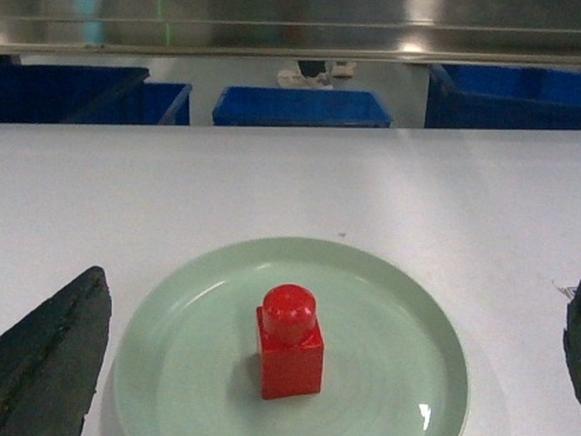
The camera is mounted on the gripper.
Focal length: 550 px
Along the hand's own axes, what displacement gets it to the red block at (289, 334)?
11 mm left, then 136 mm down, then 114 mm forward.
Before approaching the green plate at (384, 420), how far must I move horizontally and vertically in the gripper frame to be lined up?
37 mm right, then 180 mm down.
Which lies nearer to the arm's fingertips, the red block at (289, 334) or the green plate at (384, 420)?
The red block.
